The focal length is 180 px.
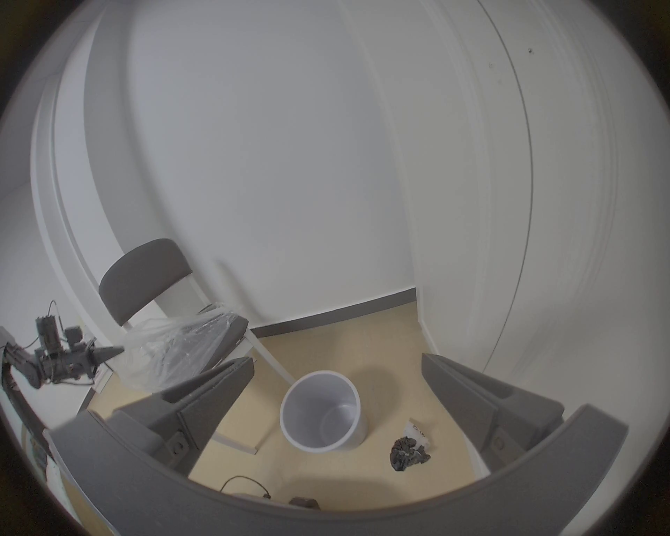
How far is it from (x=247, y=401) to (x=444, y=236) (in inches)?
39.90

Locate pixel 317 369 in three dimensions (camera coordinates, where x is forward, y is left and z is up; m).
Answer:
(0.767, 0.081, -0.461)

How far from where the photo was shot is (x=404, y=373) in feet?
2.042

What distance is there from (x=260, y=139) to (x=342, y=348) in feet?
3.148

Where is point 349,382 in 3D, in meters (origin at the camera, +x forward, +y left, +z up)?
(0.443, -0.038, -0.309)

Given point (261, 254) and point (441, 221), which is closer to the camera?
point (441, 221)

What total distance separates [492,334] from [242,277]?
37.52 inches

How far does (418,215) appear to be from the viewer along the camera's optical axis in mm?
400

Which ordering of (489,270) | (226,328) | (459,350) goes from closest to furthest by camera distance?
(489,270)
(459,350)
(226,328)

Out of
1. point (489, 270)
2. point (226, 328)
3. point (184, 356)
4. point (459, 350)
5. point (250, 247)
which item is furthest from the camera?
point (250, 247)

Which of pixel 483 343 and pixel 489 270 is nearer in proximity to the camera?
pixel 489 270

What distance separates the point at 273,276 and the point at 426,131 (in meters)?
0.807

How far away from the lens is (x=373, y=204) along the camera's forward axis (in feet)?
2.245

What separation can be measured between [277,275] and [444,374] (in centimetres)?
84.2

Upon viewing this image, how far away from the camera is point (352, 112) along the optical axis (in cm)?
51.2

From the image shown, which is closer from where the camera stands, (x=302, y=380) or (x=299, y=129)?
(x=302, y=380)

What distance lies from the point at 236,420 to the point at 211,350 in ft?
1.679

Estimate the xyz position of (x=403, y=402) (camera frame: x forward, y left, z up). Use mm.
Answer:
(533, -242, -475)

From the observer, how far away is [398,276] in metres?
0.846

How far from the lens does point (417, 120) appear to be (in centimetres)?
23.0

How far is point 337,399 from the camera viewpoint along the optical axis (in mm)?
560

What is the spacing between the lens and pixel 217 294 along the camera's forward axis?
0.907 m

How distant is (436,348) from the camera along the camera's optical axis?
0.513 metres
